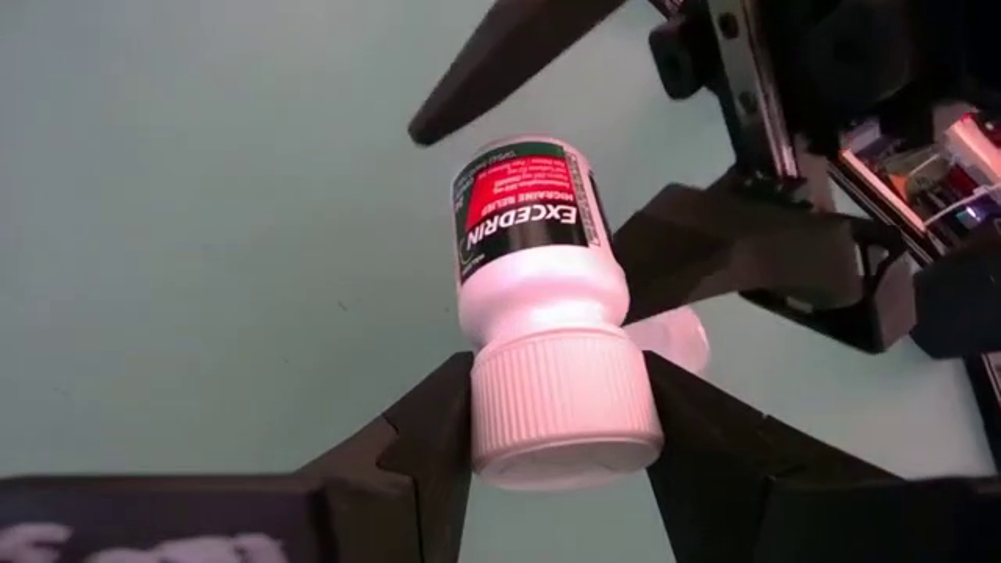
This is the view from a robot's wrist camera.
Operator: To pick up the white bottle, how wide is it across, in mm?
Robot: 33 mm.
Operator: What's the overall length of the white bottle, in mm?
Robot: 74 mm.
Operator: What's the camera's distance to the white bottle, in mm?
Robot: 95 mm.
